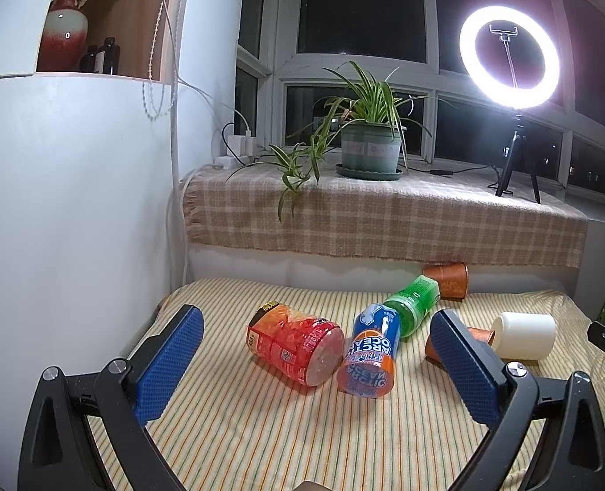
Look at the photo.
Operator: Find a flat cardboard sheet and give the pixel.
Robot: No flat cardboard sheet in view
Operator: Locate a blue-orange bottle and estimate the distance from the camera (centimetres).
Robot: <370, 351>, 28.5 centimeters
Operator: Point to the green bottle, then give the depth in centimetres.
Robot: <412, 301>, 37.0 centimeters
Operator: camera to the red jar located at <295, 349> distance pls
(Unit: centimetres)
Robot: 28.3
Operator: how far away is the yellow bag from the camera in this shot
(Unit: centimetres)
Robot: Not in frame
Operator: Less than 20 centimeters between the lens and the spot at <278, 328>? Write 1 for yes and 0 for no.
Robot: 0
